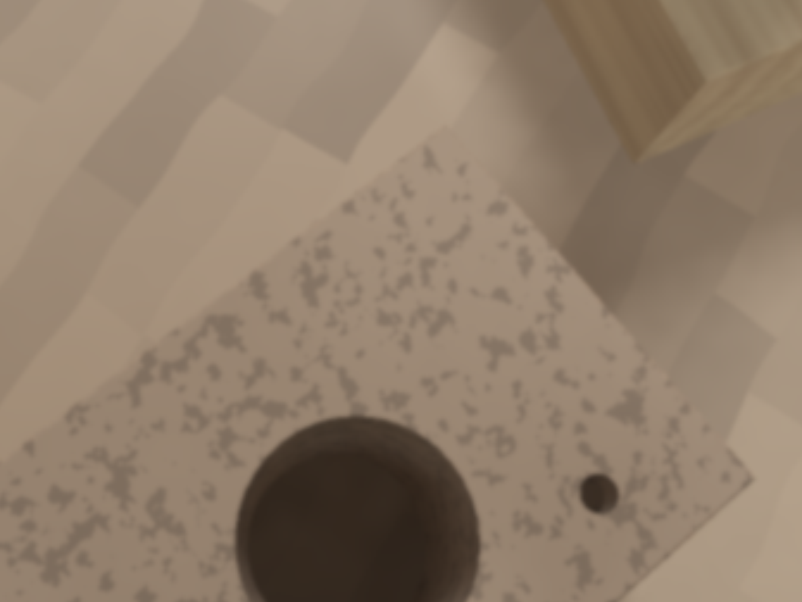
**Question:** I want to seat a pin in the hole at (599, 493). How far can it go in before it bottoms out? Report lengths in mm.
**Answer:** Approximately 6 millimetres

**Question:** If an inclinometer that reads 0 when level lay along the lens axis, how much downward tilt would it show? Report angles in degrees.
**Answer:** Approximately 76 degrees

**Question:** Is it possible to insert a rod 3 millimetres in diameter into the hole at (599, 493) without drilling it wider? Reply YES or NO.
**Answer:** YES

